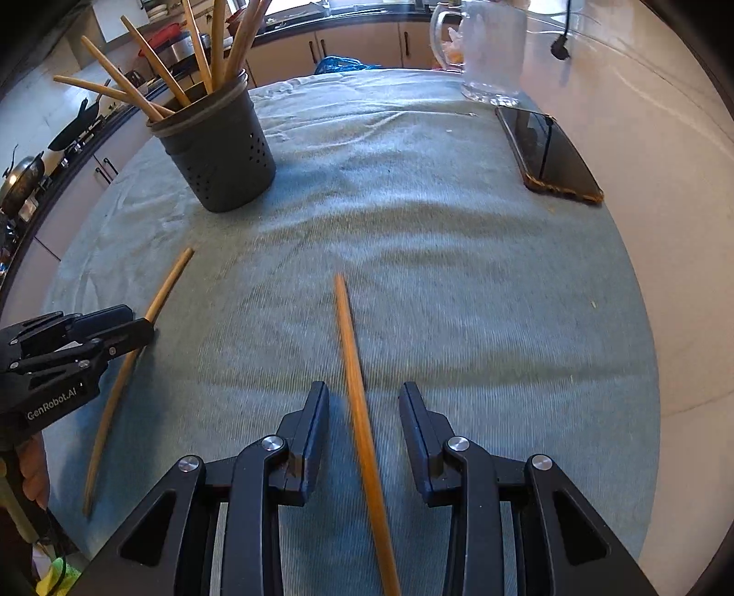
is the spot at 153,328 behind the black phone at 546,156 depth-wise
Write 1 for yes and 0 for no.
0
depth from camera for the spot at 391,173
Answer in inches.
7.7
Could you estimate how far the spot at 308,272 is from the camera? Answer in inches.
6.4
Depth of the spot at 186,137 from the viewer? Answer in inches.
5.1
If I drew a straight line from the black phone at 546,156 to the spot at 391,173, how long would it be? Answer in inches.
5.9
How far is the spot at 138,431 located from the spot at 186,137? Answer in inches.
7.7
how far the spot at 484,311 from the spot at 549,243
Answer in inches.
3.1
